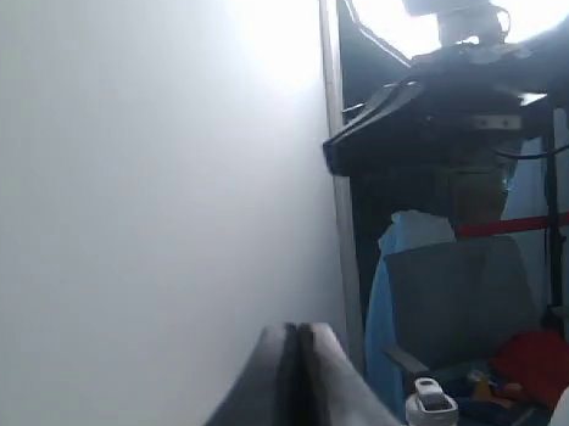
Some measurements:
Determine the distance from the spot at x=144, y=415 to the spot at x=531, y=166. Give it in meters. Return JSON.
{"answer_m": 1.67}
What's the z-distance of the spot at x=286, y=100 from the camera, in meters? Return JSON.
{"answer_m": 1.43}
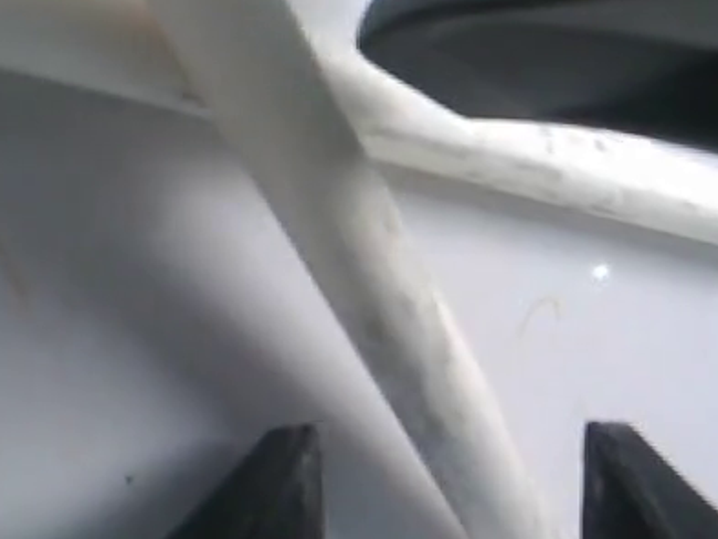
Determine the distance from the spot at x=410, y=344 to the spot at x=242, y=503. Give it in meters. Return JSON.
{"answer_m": 0.03}
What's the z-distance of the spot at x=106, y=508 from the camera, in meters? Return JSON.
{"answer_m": 0.12}
